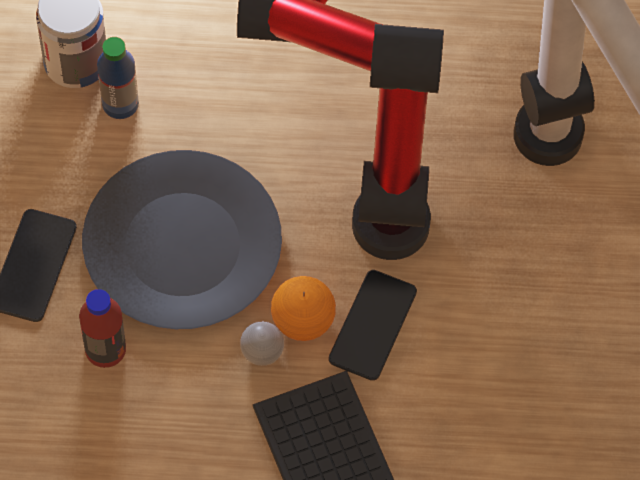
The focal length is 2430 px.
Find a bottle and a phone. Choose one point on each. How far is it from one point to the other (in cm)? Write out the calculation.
Bottle: pixel (102, 329), depth ~ 304.1 cm
Phone: pixel (34, 264), depth ~ 319.5 cm
Difference across the image ~ 13.1 cm
Depth difference = 319.5 - 304.1 = 15.4 cm
Straight-line distance = sqrt(difference across the image**2 + depth difference**2) = sqrt(13.1**2 + 15.4**2) = 20.2 cm
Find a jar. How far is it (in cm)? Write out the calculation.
Position in the image: (71, 40)
Opposite edges: (40, 44), (102, 44)
Size in pixels = 102 - 40 = 62 px
Real size ~ 8.2 cm
Depth = focal length * real size / size in pixels = 2430 * 8.2 / 62 = 321.4 cm
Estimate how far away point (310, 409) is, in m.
3.106
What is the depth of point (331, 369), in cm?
314.6
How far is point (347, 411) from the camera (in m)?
3.102
